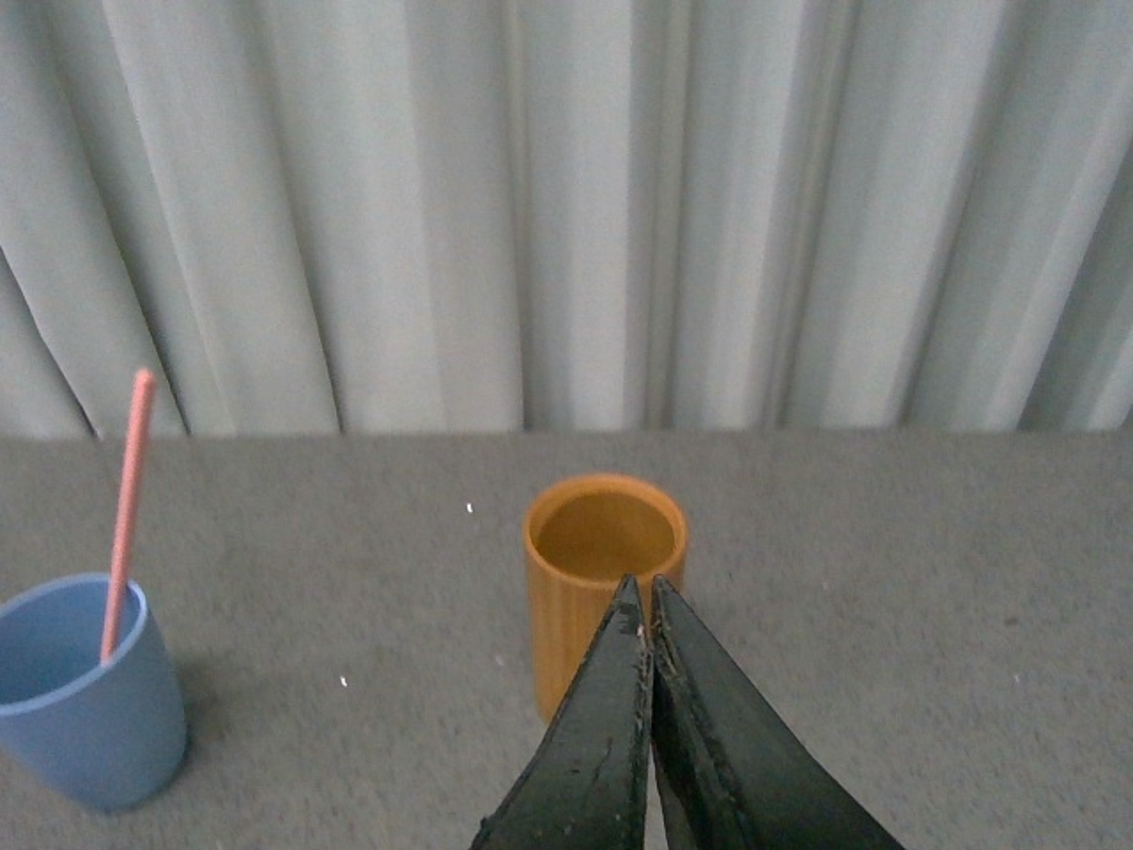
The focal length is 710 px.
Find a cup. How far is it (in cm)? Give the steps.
Location: (96, 730)
Edge pixels: (92, 574), (92, 806)
Apparent span = 806 - 574 = 232 px
True span ≈ 11.1 cm
Distance from the camera = focal length * true span / apparent span = 710 * 11.1 / 232 = 34.0 cm
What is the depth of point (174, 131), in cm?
48.3
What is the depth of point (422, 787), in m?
0.36
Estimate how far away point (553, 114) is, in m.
0.52
